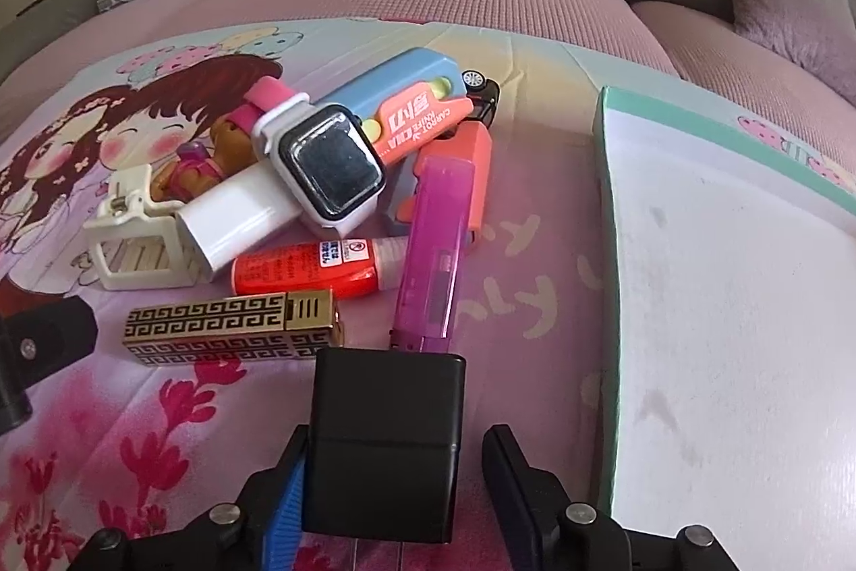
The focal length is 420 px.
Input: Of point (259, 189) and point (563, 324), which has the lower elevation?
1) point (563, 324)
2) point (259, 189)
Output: 1) point (563, 324)
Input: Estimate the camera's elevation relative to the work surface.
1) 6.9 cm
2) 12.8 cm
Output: 2) 12.8 cm
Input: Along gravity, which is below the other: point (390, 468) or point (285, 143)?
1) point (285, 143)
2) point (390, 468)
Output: 2) point (390, 468)
